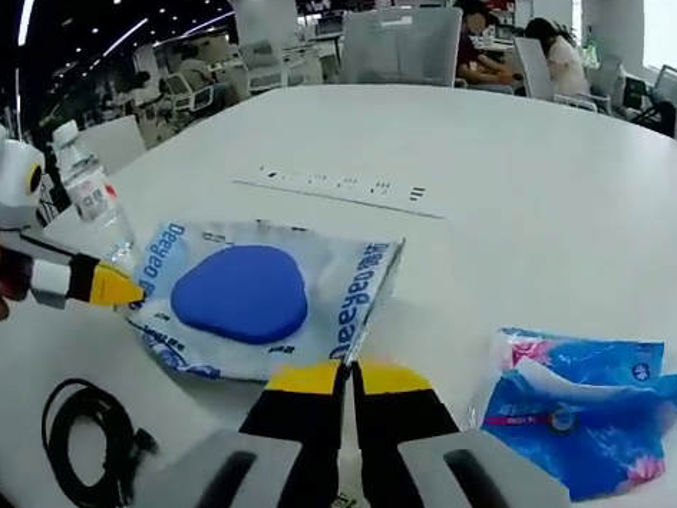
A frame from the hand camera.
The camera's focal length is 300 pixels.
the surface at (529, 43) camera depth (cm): 108
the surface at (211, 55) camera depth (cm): 435
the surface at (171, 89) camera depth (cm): 311
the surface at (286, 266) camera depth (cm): 21
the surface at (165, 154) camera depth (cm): 61
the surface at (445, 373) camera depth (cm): 18
